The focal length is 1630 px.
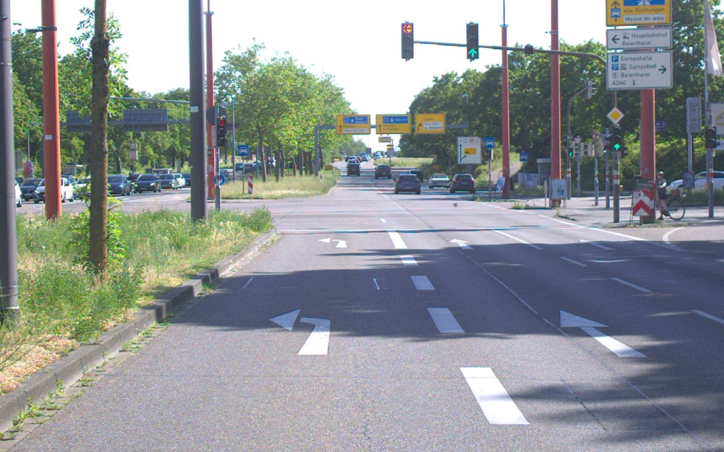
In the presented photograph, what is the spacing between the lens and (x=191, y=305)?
1896 cm

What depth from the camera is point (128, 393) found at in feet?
37.7

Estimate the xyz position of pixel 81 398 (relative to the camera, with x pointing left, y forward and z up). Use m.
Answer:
(1.93, 11.18, -1.18)

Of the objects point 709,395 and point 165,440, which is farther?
point 709,395

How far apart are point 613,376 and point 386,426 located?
11.1ft

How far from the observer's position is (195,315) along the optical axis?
17.8 metres

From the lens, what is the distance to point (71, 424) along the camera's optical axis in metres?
10.1

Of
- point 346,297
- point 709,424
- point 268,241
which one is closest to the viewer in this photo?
point 709,424

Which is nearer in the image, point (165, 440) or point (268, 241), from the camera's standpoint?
point (165, 440)

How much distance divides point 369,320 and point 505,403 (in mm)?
6396

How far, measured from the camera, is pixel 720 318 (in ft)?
60.0

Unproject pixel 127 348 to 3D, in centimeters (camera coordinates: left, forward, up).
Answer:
(203, 1409, -105)

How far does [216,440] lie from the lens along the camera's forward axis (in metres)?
9.46

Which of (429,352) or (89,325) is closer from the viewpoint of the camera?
(89,325)

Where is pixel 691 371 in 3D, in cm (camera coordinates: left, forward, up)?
(-267, 1326, -117)

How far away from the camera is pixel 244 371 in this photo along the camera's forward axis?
13013 mm

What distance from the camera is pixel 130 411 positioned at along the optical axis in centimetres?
1062

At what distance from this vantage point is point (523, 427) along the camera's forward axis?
10286 mm

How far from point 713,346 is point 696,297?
6.13 m

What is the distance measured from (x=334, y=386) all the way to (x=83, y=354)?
2097 mm

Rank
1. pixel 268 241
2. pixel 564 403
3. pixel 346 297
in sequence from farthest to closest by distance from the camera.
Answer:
pixel 268 241, pixel 346 297, pixel 564 403

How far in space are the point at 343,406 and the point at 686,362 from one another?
13.8ft

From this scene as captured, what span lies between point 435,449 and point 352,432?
2.37ft
